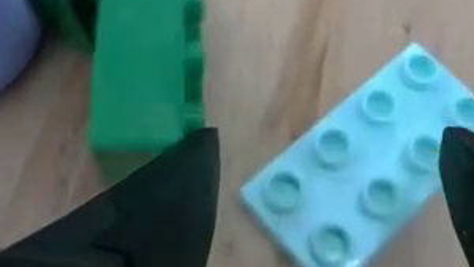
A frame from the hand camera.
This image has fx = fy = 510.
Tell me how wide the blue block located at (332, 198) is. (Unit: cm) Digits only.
3.2
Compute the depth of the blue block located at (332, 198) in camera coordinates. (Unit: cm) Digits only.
12.6
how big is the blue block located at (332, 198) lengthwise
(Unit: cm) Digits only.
6.6
